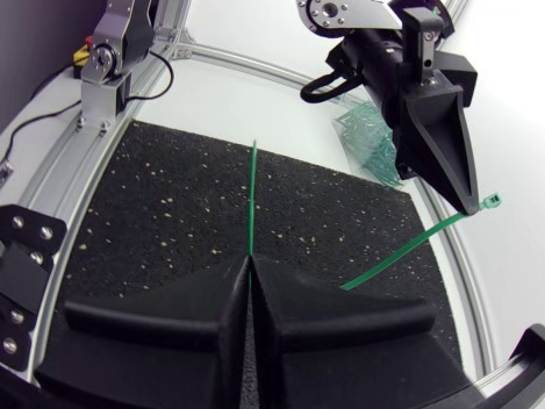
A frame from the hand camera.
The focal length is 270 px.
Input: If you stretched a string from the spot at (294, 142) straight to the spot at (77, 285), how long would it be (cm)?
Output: 44.3 cm or so.
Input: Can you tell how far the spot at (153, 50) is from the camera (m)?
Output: Depth: 0.491 m.
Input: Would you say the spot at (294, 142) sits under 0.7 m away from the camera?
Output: yes
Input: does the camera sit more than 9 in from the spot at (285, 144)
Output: yes
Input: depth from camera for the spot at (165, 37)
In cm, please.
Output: 52.9 cm or so.
